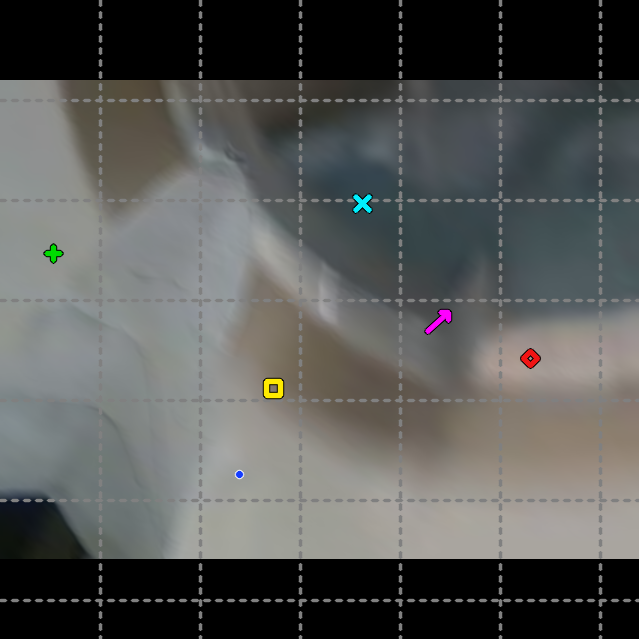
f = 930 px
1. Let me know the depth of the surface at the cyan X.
about 11.8 inches
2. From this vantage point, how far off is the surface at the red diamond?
about 11.5 inches
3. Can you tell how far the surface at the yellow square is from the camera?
about 11.6 inches
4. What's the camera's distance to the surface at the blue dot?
about 11.5 inches
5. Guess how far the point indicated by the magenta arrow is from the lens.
about 11.6 inches
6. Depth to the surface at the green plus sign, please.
about 11.6 inches
